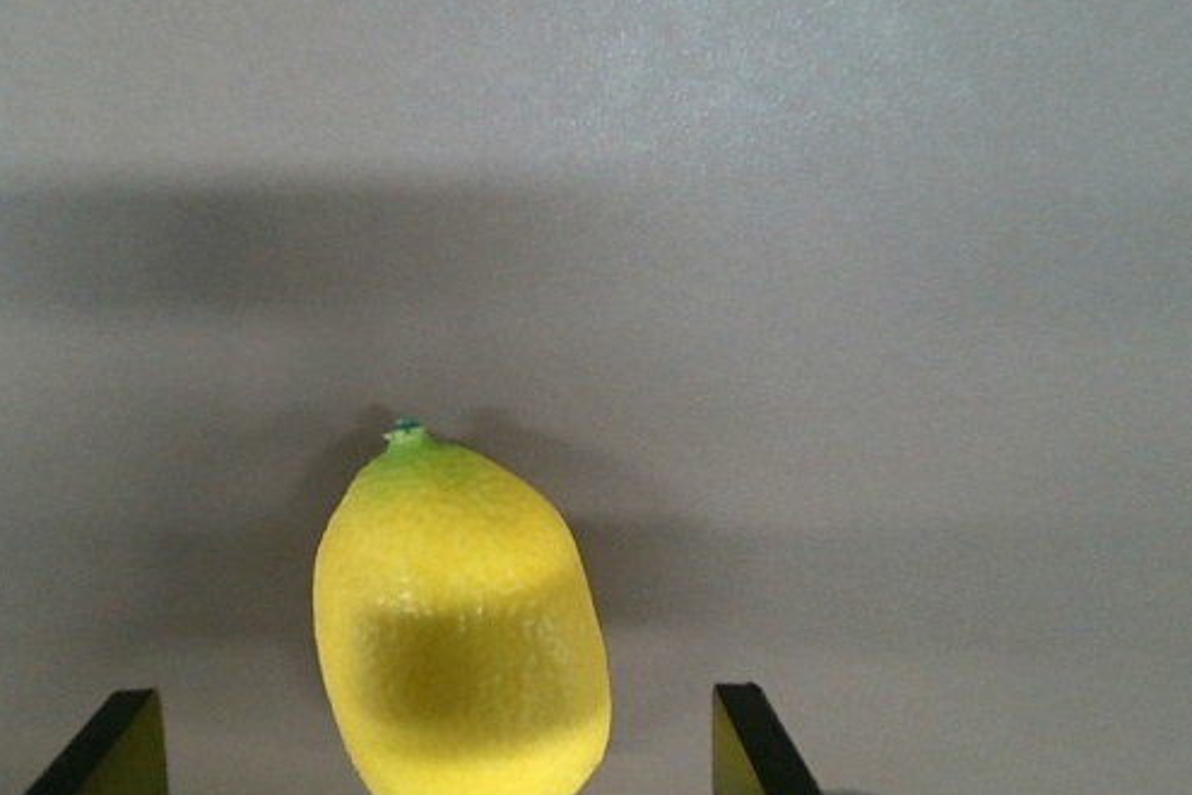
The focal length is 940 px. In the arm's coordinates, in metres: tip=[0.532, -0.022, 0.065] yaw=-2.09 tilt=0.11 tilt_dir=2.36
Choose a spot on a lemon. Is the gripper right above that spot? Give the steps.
Lemon: pixel (456, 620)
Going straight down, the gripper lands at: (443, 678)
Gap right in the image ~ 0.001 m
Gap up in the image ~ 0.010 m
Image right, in the arm's axes = (cos(yaw), sin(yaw)) = (cos(-2.09), sin(-2.09)) = (-0.496, -0.868)
Image up, in the arm's axes = (-sin(yaw), cos(yaw)) = (0.868, -0.496)
Move = gap right * image right + gap up * image up = 0.001 * (-0.496, -0.868) + 0.010 * (0.868, -0.496) = (0.008, -0.006) m
Goal = tip + move = (0.532, -0.022) + (0.008, -0.006) = (0.540, -0.028) m
Distance to move = sqrt(0.008**2 + (-0.006)**2) = 0.010 m
Lined up (within 0.02 m)? 0.010 < 0.02, so yes
